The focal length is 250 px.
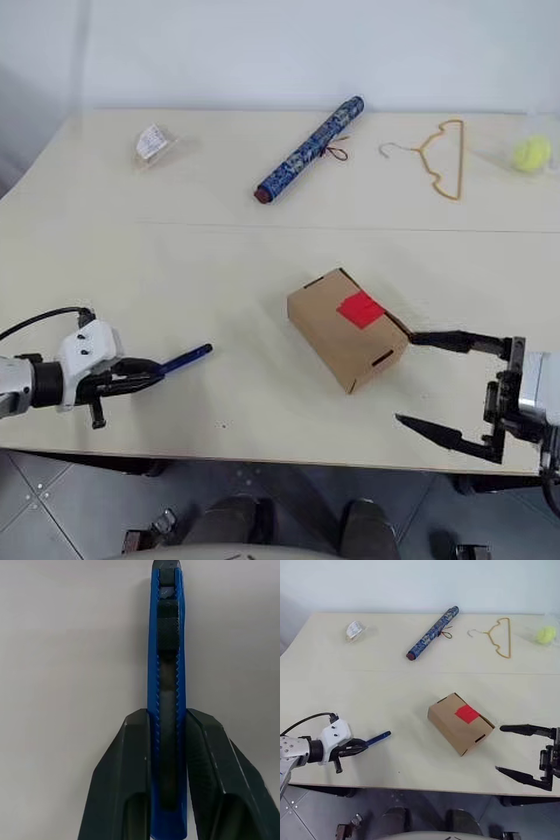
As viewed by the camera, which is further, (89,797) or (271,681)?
(271,681)

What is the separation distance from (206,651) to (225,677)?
0.015 metres

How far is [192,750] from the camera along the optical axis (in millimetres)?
78

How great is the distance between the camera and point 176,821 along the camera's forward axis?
82 millimetres

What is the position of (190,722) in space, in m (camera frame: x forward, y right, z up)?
(0.083, 0.017, -0.008)

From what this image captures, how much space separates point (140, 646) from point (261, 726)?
6.2 cm

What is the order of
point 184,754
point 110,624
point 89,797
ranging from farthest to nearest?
1. point 110,624
2. point 184,754
3. point 89,797

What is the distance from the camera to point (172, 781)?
8.4cm

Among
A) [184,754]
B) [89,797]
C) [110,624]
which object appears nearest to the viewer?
[89,797]

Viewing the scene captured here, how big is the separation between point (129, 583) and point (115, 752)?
0.302ft

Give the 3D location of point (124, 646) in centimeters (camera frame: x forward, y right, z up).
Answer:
(11.6, -0.7, 2.4)

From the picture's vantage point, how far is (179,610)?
100 mm

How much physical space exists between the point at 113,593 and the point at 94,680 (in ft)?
0.154

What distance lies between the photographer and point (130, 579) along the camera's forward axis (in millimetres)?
127

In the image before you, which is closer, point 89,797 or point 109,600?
point 89,797

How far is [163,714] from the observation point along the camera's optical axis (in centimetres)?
9.0

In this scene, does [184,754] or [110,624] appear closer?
[184,754]

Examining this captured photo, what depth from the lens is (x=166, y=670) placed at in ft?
0.314

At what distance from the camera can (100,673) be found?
114 mm

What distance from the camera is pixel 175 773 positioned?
0.277 ft

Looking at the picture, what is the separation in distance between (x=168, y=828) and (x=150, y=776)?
0.031 m

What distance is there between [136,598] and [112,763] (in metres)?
0.087

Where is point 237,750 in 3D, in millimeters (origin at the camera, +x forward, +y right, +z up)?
(67, 26, -14)
